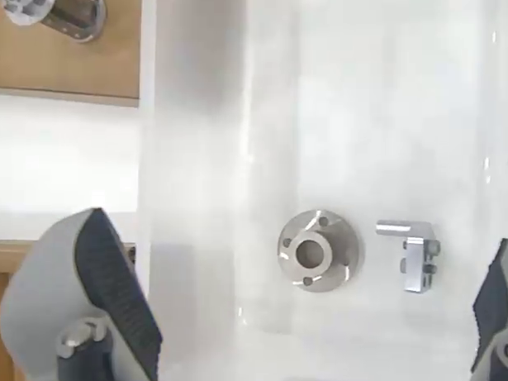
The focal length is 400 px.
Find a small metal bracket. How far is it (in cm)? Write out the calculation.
Pixel: (420, 240)
Endpoints: (400, 221), (431, 283)
Span in pixels = √((431 - 400)² + (283 - 221)²) = 69 px
Actual span ≈ 4.2 cm
Depth = focal length · actual span / span in pixels = 400 · 4.2 / 69 = 24.3 cm
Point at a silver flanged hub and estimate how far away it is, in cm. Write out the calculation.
Pixel: (317, 247)
Endpoints: (293, 218), (342, 283)
Span in pixels = √((342 - 293)² + (283 - 218)²) = 81 px
Actual span ≈ 5.4 cm
Depth = focal length · actual span / span in pixels = 400 · 5.4 / 81 = 26.7 cm
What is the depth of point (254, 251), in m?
0.283
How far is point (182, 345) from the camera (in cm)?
24.1
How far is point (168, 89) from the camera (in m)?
0.221
